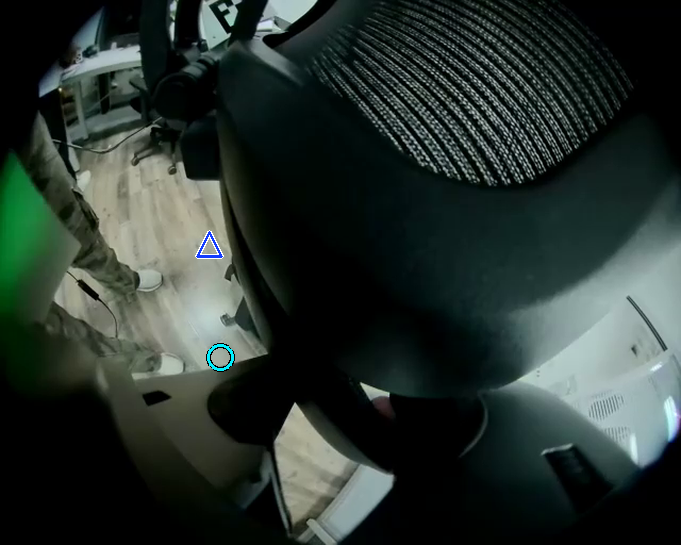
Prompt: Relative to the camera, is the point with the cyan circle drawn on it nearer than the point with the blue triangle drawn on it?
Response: Yes

